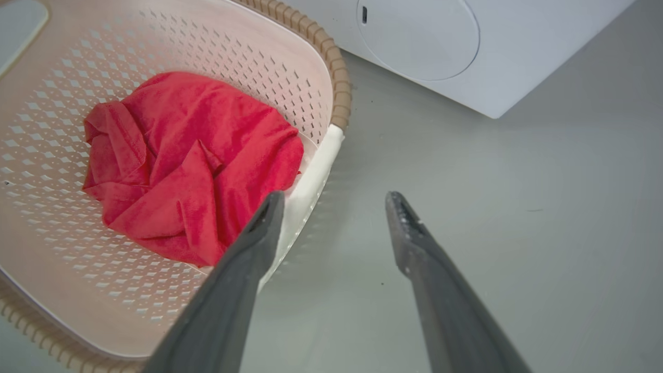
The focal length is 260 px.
[request] depth of the white washing machine seen at (492, 51)
Report lengths in inches. Answer in JSON.
[reply] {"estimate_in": 8.8}
[request] Can you tell how far the spot at (264, 326) is from the camera? Report lengths in inches. Answer in JSON.
[reply] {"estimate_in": 11.6}
[request] Tell me the distance between the camera and the spot at (212, 56). Report lengths in inches. Answer in JSON.
[reply] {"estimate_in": 11.7}
[request] Tell me the distance from the viewpoint to the spot at (187, 172). Report lengths in inches. Answer in JSON.
[reply] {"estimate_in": 10.3}
[request] What's the z-distance of the spot at (286, 346) from the camera? Report lengths in inches. Answer in JSON.
[reply] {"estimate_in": 11.3}
[request] Can you measure the spot at (187, 172) to the white washing machine seen at (492, 51)? Report lengths in inches. Answer in JSON.
[reply] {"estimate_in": 12.3}
